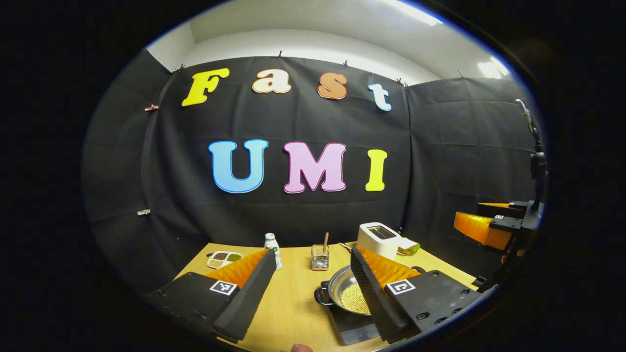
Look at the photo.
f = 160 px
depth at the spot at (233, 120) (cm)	73.6
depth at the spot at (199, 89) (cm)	65.3
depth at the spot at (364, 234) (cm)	61.4
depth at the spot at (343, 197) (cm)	90.9
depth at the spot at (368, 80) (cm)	90.7
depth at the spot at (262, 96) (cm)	77.0
